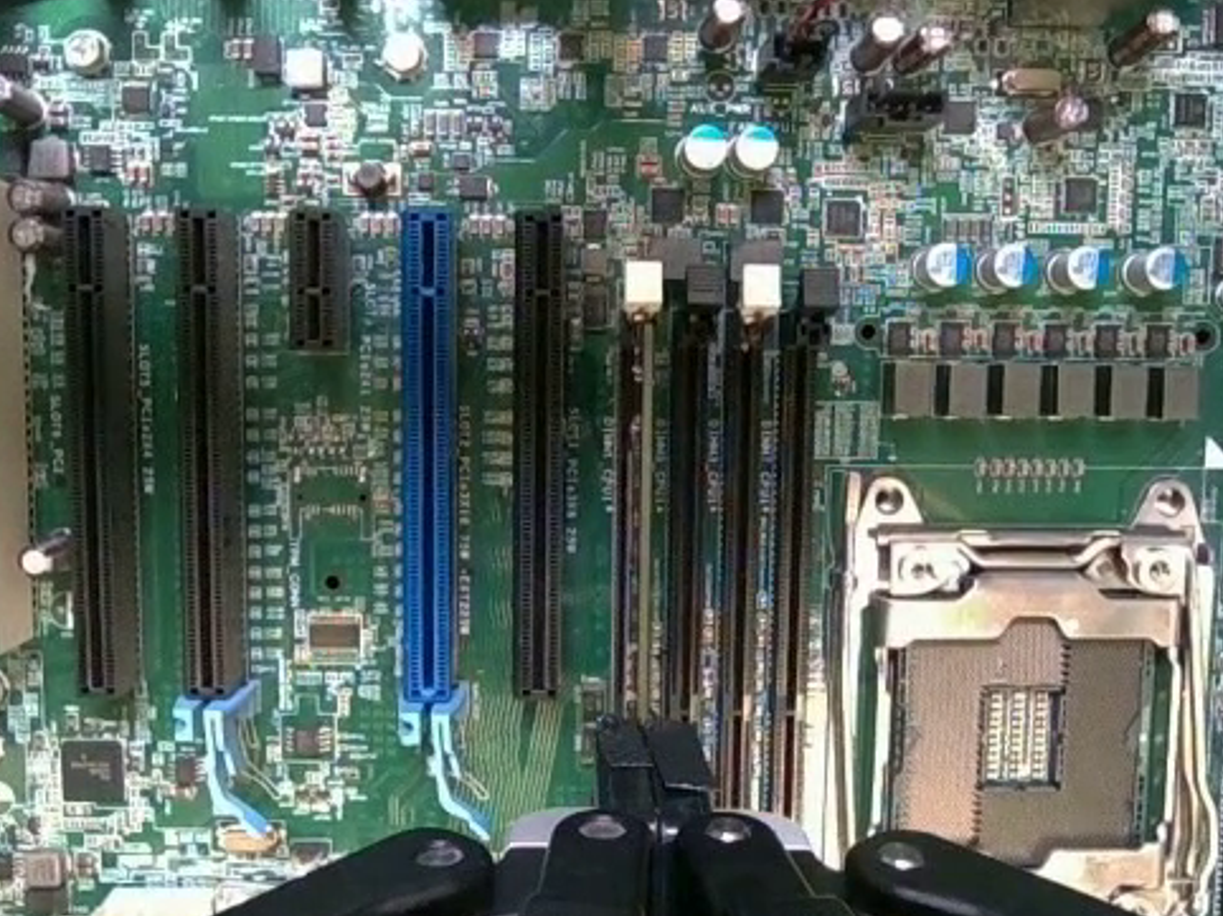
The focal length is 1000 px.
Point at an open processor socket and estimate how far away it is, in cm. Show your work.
Position in the image: (1021, 714)
Opposite edges: (838, 699), (1201, 703)
Apparent size = sqrt((1201 - 838)^2 + (703 - 699)^2) = 363 px
Physical size ≈ 7.4 cm
Depth = focal length * physical size / apparent size = 1000 * 7.4 / 363 = 20.4 cm
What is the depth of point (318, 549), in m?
0.193
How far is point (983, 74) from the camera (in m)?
0.189
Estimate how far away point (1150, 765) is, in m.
0.198
